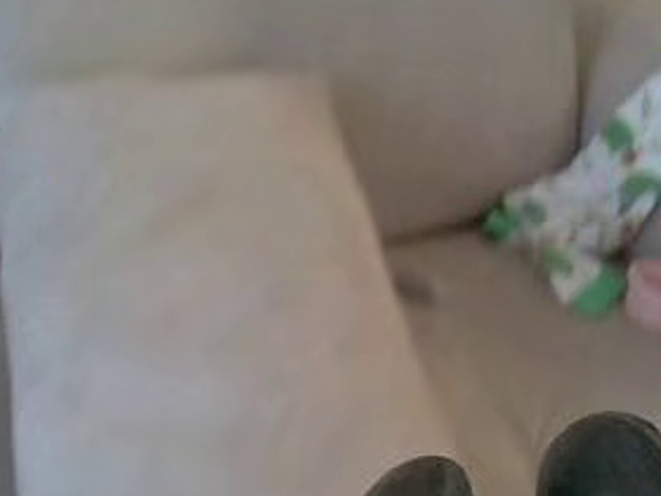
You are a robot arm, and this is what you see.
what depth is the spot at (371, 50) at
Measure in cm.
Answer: 92.6 centimeters
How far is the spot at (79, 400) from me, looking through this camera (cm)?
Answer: 58.6 centimeters
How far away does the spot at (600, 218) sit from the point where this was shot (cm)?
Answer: 95.4 centimeters
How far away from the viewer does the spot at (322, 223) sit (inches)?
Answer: 27.7 inches
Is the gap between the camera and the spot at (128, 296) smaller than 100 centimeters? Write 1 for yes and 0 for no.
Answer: 1
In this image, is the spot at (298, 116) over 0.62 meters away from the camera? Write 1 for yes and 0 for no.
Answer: 1
